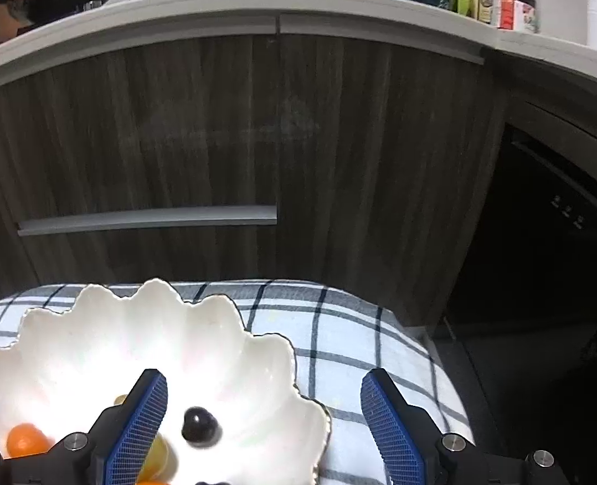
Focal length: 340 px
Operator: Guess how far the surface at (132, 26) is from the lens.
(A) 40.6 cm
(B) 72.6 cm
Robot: (A) 40.6 cm
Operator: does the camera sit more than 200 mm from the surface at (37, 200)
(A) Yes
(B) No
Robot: (A) Yes
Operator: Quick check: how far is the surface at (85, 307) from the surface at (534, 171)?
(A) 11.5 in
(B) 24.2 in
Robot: (B) 24.2 in
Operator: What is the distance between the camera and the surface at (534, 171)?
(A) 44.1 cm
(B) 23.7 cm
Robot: (A) 44.1 cm
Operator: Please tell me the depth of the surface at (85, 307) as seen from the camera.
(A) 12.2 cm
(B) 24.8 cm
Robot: (B) 24.8 cm
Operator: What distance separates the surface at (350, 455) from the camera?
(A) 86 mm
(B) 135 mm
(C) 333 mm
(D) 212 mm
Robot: (D) 212 mm
